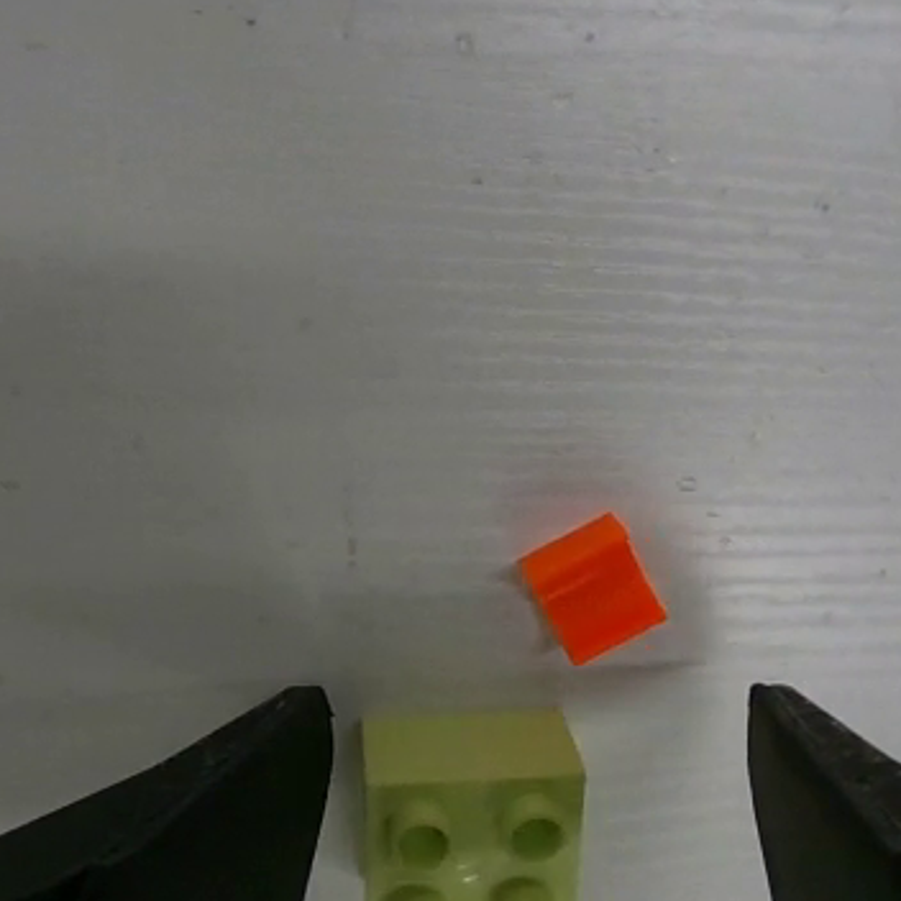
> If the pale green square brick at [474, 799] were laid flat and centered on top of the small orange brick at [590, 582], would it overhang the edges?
Yes.
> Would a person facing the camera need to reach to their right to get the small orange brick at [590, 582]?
No.
